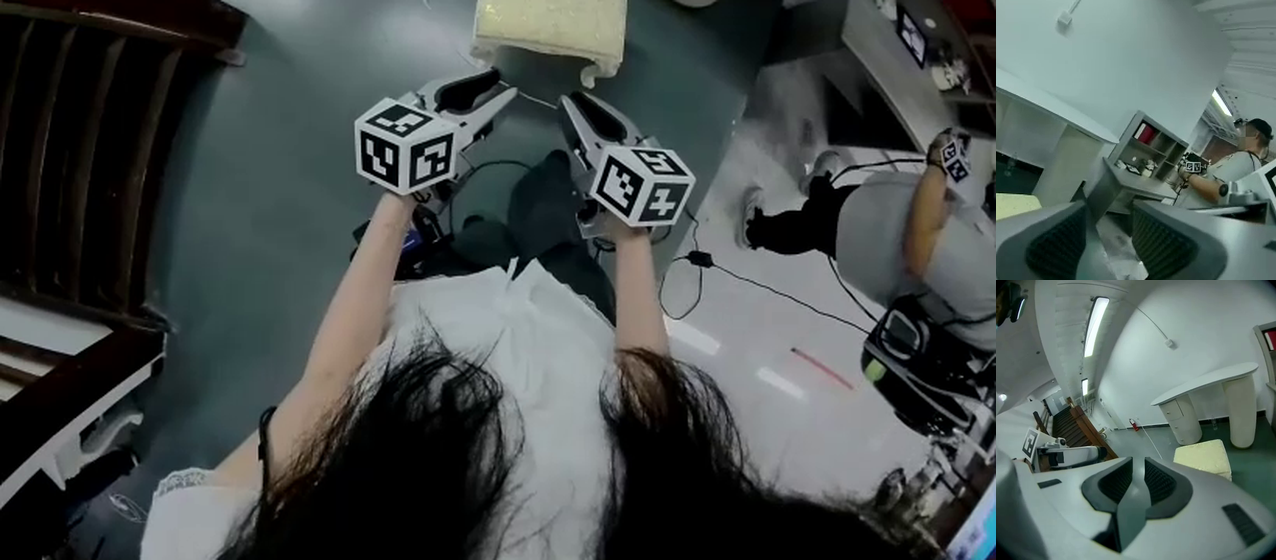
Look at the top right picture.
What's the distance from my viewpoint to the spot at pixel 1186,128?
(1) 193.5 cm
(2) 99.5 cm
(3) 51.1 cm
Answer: 1
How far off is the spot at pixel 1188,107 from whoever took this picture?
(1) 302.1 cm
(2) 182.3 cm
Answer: 2
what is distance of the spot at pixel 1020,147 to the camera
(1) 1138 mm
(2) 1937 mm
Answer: 1
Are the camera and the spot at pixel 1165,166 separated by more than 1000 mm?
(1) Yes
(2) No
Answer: 1
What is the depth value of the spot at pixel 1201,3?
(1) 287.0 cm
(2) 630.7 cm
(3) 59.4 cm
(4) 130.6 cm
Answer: 4
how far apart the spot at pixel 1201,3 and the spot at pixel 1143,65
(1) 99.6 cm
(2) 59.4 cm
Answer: 1
